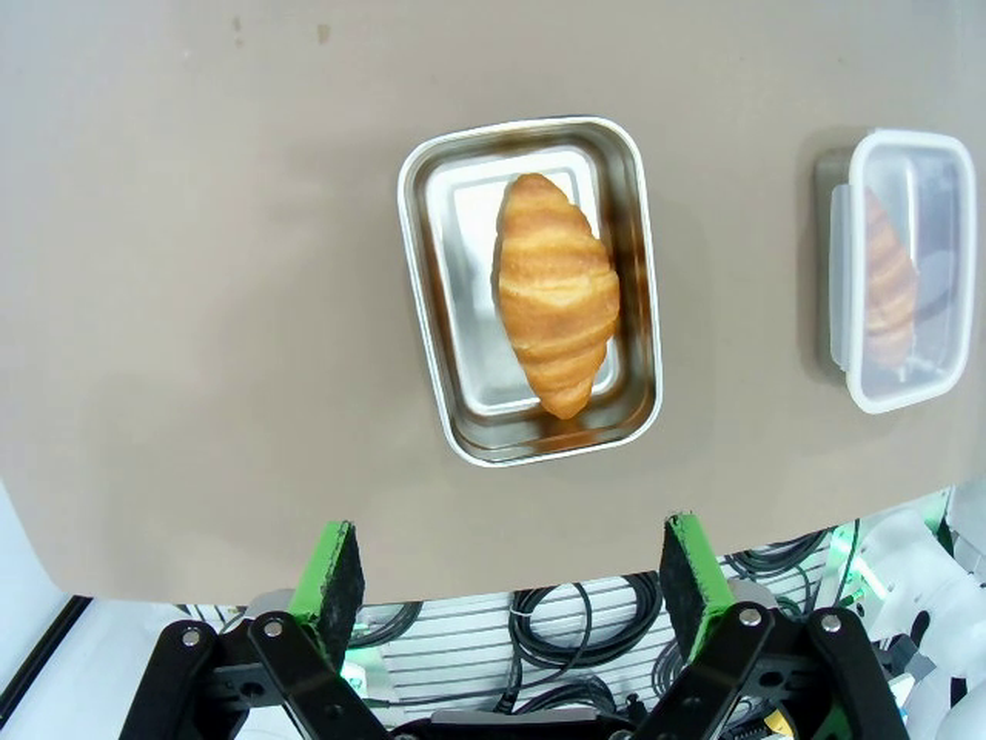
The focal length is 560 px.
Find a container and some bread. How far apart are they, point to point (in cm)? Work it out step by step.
Container: pixel (895, 193), depth ≈ 33.2 cm
Bread: pixel (556, 281), depth ≈ 29.3 cm
Gap across the image ≈ 28.8 cm
Depth gap = 33.2 − 29.3 = 3.9 cm
Distance = √(gap across the image² + depth gap²) = √(28.8² + 3.9²) = 29.1 cm
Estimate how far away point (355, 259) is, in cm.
32.8
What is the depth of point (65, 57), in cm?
25.8
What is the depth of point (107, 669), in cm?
91.3
